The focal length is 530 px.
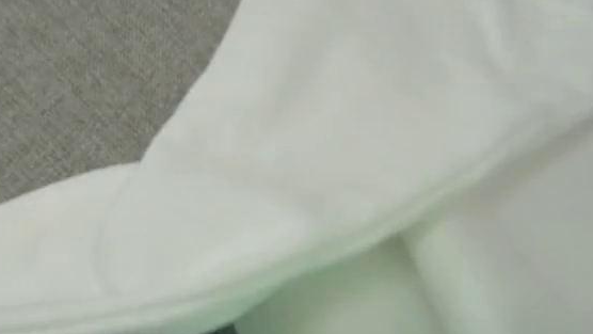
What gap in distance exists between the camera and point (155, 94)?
0.118 meters

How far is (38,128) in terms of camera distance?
108 mm

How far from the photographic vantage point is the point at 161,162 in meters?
0.109

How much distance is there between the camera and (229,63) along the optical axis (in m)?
0.122

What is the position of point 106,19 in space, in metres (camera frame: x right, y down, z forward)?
(-0.045, -0.036, 0.122)

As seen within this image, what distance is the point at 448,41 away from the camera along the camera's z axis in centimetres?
13.6

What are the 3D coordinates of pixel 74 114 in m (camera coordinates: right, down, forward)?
(-0.049, -0.012, 0.111)

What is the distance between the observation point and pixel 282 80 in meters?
0.122

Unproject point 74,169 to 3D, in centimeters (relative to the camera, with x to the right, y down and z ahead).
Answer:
(-4.8, 0.0, 10.7)

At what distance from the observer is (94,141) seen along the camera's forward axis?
0.111 metres

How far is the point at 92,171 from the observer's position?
10.8 centimetres

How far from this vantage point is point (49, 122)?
0.359 feet
